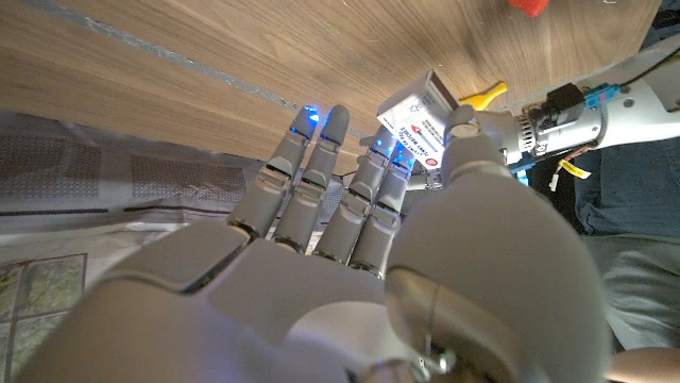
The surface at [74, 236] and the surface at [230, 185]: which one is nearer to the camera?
The surface at [74, 236]
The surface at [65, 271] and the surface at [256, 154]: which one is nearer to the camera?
The surface at [65, 271]
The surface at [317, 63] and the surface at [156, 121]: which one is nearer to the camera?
The surface at [317, 63]
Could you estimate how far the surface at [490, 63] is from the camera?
Roughly 37.2 cm
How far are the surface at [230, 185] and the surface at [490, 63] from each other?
Roughly 54.4 cm
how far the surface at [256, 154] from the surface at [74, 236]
Roughly 34.8 cm
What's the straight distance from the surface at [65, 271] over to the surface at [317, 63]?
Roughly 44.0 cm
